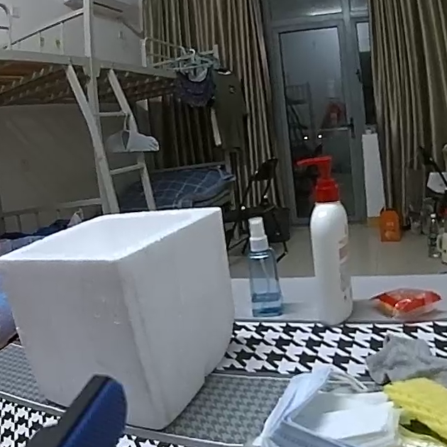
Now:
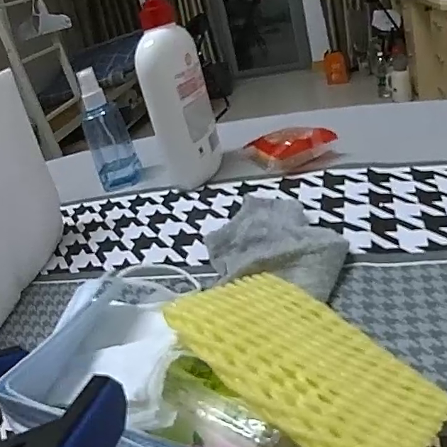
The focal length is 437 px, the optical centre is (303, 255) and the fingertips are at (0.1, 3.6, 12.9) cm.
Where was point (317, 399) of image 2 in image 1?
out of view
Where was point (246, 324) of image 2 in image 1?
[429, 399]
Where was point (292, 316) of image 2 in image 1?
out of view
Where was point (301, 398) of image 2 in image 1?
out of view
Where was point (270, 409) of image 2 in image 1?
out of view
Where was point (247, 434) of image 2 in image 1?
out of view
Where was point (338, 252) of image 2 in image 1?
out of view
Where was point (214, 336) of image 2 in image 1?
[414, 403]
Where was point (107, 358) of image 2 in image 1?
[335, 416]
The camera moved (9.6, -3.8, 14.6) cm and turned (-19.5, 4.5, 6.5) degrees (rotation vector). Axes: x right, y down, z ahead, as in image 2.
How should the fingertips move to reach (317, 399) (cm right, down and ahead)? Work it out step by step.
Same point in image 1: out of view, so can't triangulate
Depth: about 14.8 cm
Right of the camera: about 0.5 cm
Down from the camera: about 5.1 cm
From the fingertips = (right, down, depth) - fingertips = (0.5, 5.1, 14.8) - (0.1, 3.6, 12.9) = (0.4, 1.5, 1.9) cm
Between the fingers? no
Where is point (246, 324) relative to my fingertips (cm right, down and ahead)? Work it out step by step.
Same point in image 1: (429, 399)
Lens distortion: too large to triangulate
Depth: about 17.2 cm
Right of the camera = (x - centre x) * depth / focal length = (246 - 303) * 17.2 / 437 = -2.2 cm
Down from the camera = (y - centre y) * depth / focal length = (324 - 255) * 17.2 / 437 = 2.7 cm
From the fingertips = (right, down, depth) - fingertips = (-2.2, 2.7, 17.2) - (0.1, 3.6, 12.9) = (-2.3, -0.9, 4.3) cm
Between the fingers? no
